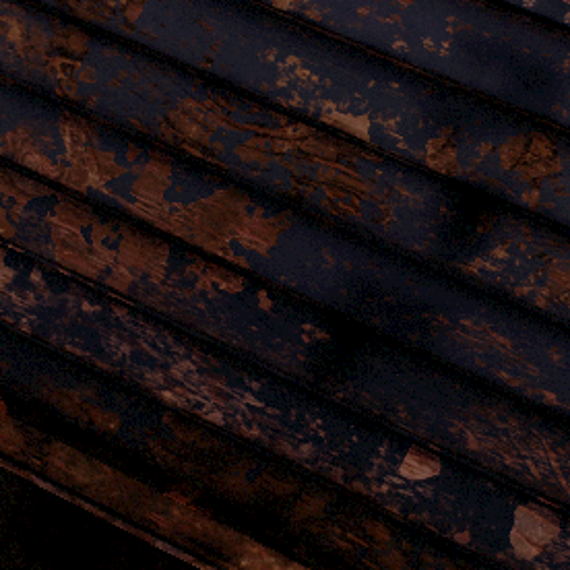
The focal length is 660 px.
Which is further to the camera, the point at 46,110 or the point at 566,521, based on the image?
the point at 566,521

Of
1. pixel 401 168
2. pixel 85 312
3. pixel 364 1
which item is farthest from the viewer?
pixel 85 312

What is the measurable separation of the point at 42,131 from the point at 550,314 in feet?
4.49

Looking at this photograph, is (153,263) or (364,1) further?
(153,263)

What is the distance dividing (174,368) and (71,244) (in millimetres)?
435

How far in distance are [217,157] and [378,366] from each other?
0.68m

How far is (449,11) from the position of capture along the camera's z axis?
155 cm

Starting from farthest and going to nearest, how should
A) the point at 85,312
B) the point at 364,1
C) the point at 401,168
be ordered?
the point at 85,312 → the point at 401,168 → the point at 364,1

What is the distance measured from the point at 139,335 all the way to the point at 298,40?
0.89 metres

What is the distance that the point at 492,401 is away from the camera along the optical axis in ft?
5.91

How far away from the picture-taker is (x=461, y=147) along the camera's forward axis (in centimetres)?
163

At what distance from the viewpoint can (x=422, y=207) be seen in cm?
168

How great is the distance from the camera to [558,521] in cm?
187

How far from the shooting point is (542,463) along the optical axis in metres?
1.83

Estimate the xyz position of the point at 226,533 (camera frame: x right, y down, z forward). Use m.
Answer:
(-0.16, 0.62, 1.81)

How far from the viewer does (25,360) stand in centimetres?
184

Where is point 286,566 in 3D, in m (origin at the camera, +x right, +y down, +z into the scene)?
(-0.01, 0.69, 1.83)

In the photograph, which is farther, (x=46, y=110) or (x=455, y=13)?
(x=46, y=110)

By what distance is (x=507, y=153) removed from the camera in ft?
5.35

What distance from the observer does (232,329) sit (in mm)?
1778

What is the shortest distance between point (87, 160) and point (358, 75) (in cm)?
74

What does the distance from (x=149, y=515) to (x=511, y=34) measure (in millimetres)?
1507

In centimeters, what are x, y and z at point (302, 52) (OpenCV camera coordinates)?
(4, -58, 159)
